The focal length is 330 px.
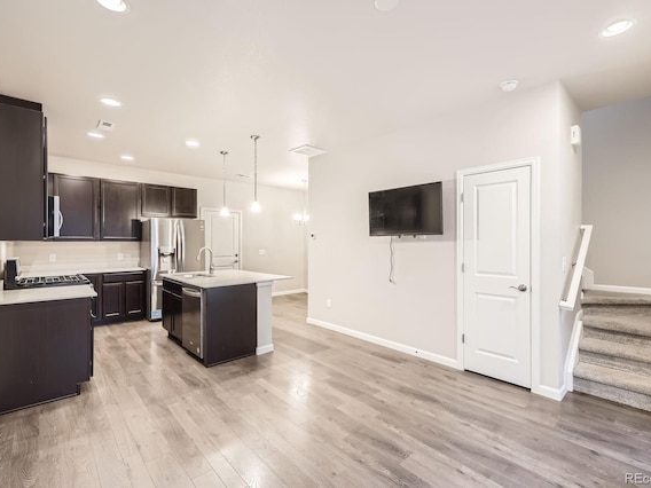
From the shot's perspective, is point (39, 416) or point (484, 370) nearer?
point (39, 416)

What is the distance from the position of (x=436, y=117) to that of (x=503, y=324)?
235 cm

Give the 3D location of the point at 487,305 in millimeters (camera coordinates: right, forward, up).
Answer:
(1655, 3274, -624)

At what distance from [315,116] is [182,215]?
403cm

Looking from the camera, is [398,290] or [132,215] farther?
[132,215]

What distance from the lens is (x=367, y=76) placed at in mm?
2787

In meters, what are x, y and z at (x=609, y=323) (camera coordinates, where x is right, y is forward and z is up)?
(2.83, 3.18, -0.79)

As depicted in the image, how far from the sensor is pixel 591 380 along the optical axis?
2874 millimetres

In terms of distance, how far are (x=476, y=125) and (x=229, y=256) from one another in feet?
19.1

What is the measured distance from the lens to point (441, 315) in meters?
3.66

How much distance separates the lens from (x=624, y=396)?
2.71m

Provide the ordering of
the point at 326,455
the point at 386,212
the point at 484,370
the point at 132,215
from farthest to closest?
the point at 132,215 → the point at 386,212 → the point at 484,370 → the point at 326,455

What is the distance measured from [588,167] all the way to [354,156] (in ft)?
10.6

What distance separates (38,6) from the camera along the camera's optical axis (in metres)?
2.01

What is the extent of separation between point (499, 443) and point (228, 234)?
6.51 m

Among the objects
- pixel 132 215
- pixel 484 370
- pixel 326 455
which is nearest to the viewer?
pixel 326 455

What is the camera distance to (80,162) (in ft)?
18.7

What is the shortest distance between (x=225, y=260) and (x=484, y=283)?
568cm

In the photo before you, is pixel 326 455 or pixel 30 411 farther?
pixel 30 411

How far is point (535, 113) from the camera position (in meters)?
2.95

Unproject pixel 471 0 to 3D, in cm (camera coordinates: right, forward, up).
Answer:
(86, 189, 143)

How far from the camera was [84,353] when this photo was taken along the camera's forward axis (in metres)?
3.02

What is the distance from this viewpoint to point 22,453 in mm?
2174
